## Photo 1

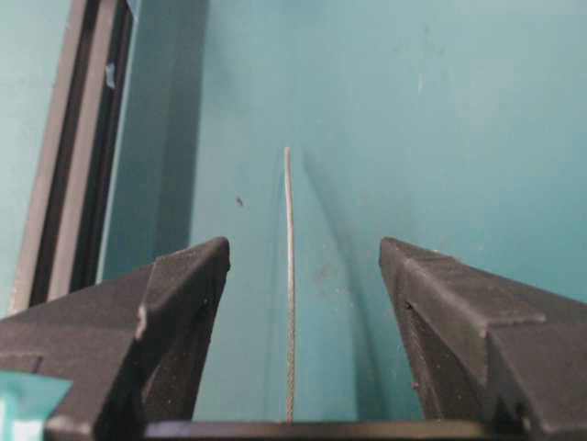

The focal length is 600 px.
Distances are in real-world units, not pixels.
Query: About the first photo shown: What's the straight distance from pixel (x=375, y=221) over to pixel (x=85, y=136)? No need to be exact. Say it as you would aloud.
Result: eleven centimetres
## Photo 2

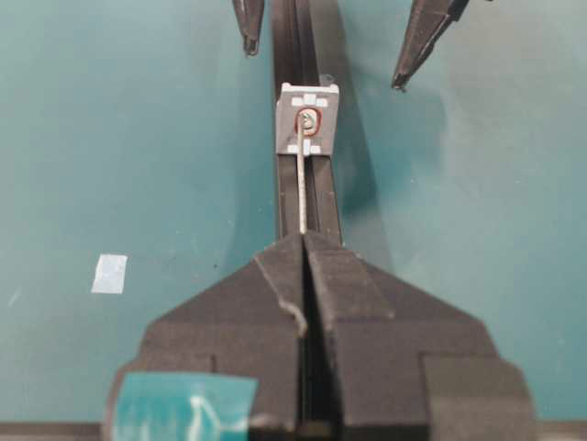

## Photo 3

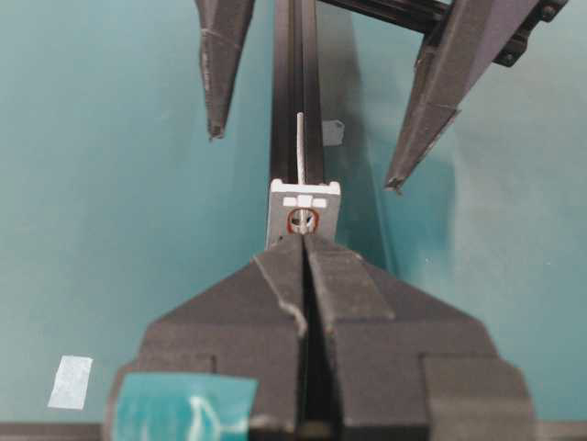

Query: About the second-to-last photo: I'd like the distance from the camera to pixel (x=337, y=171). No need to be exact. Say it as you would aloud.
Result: twenty-seven centimetres
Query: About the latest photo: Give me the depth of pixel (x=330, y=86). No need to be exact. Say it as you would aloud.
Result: thirty centimetres
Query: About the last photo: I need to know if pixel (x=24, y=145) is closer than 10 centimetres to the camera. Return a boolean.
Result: false
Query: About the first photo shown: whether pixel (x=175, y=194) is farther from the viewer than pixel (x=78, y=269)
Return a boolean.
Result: true
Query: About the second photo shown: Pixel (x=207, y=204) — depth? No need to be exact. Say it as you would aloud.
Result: twenty-four centimetres
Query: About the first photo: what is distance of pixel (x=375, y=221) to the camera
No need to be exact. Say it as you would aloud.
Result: twenty-three centimetres
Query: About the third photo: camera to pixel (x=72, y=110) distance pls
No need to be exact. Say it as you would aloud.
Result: twenty-seven centimetres
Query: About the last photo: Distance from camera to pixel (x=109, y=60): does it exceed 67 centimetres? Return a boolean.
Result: false
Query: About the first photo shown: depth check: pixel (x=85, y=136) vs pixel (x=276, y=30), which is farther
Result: pixel (x=276, y=30)
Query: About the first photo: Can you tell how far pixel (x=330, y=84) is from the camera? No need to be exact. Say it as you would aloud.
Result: twenty-six centimetres
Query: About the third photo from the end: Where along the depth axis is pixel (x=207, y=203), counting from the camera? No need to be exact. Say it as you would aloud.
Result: twenty-four centimetres
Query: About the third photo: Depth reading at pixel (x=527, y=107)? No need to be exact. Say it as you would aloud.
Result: thirty-one centimetres
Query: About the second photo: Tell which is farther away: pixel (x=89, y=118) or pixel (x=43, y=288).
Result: pixel (x=89, y=118)
